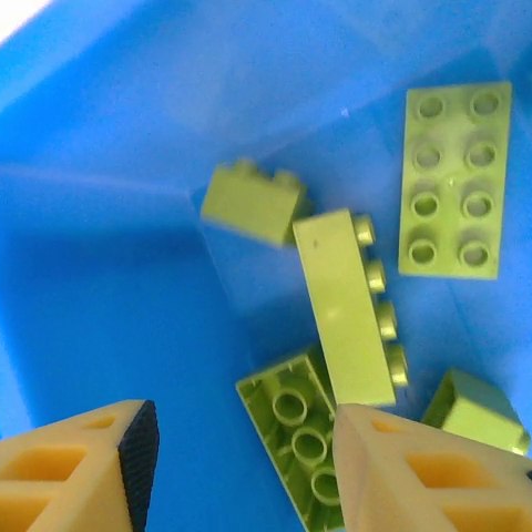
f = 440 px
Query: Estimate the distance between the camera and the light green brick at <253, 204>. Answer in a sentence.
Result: The camera depth at the light green brick at <253, 204> is 0.149 metres.
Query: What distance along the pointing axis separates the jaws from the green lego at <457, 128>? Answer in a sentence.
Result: The forward distance from the fingertips along the gripper's axis to the green lego at <457, 128> is 0.082 metres.
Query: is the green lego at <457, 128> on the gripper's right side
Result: yes
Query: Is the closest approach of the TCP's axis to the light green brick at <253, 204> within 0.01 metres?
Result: no
